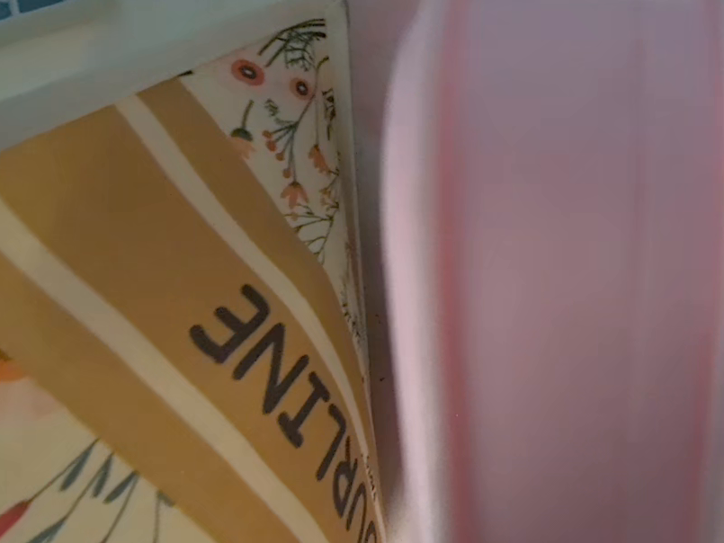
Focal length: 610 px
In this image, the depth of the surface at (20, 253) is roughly 7.8 inches.
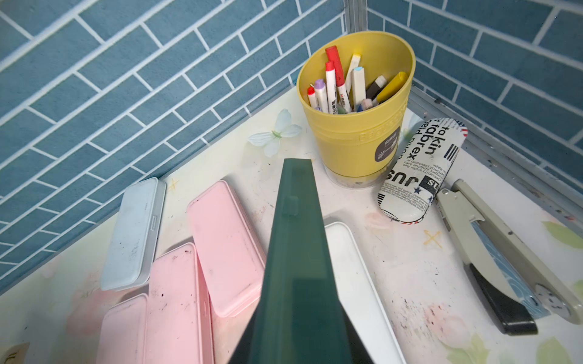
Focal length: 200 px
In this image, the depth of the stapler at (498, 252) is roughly 8.8 inches.
